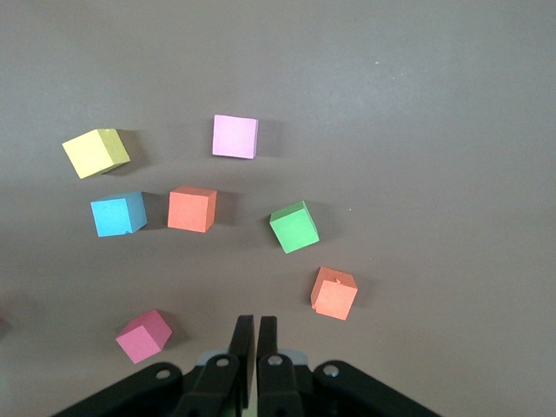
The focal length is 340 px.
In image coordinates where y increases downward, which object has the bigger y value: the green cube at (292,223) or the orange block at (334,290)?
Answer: the orange block
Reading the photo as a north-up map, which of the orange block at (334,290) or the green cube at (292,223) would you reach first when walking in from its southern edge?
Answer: the orange block
